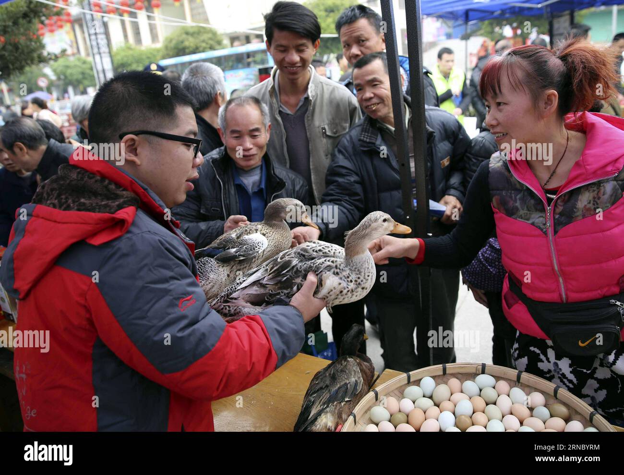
For the elderly man in crowd @ x=382, y=192, the width is 52 centimeters.
Seen from the camera, the pile of eggs lies at a depth of 132 centimeters.
The physical length of the bamboo basket comes to roughly 58 centimeters.
Looking at the bamboo basket and the elderly man in crowd @ x=382, y=192, what sits nearer the lens is the bamboo basket.
The range from the camera to the wooden table @ x=274, y=398 is 160 centimeters.
The straight-line distance between the bamboo basket @ x=471, y=374 and the black eyeglasses @ x=167, y=137 is 91 centimeters.
Along its longest axis, the black eyeglasses measures 17 centimeters.
The true length of the pile of eggs, not its pixel size, is 52 centimeters.
